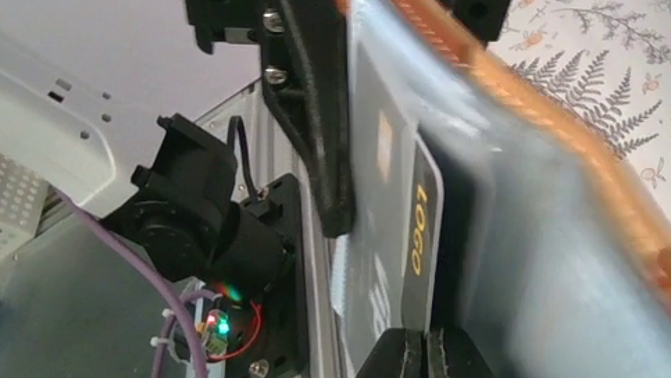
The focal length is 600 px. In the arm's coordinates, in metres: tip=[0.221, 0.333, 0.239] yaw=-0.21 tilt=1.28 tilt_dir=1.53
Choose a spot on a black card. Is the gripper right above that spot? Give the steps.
Black card: pixel (420, 224)
Spot straight below the gripper: below the image
Offset right in the image ≈ 0.008 m
Offset up in the image ≈ 0.011 m
Image right, in the arm's axes = (cos(yaw), sin(yaw)) = (cos(-0.21), sin(-0.21)) = (0.978, -0.208)
Image up, in the arm's axes = (-sin(yaw), cos(yaw)) = (0.208, 0.978)
Move = offset right × image right + offset up × image up = 0.008 × (0.978, -0.208) + 0.011 × (0.208, 0.978) = (0.010, 0.009) m
New position = tip + move = (0.221, 0.333) + (0.010, 0.009) = (0.231, 0.342) m
Length of the move = √(0.010² + 0.009²) = 0.013 m
Lined up (within 0.02 m)? 0.013 < 0.02, so yes
